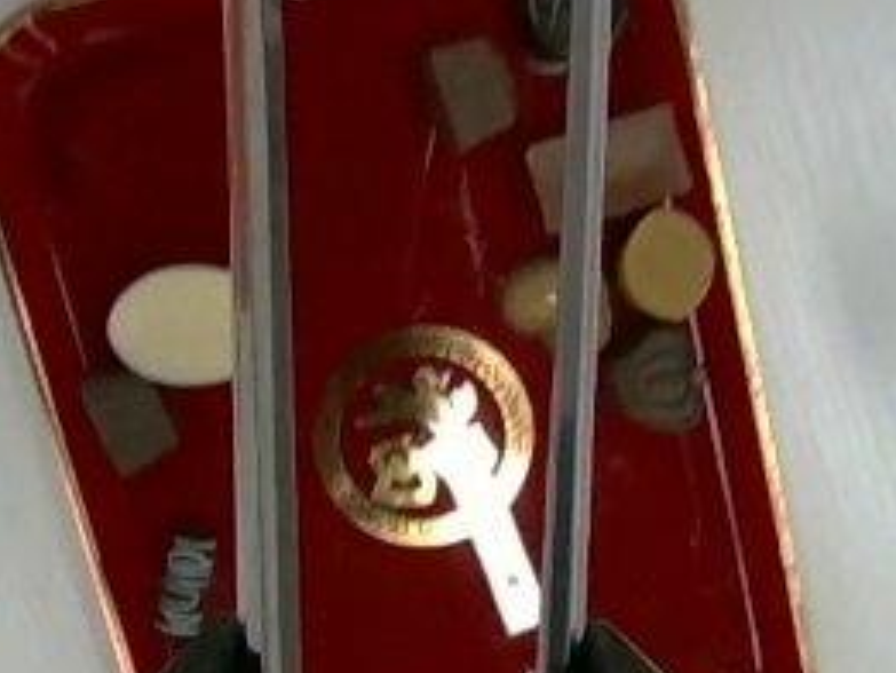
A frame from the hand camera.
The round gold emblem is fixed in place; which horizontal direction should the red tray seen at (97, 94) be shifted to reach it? Right.
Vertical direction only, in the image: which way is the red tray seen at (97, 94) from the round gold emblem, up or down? Up.
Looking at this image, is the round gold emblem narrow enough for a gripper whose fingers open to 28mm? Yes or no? No.
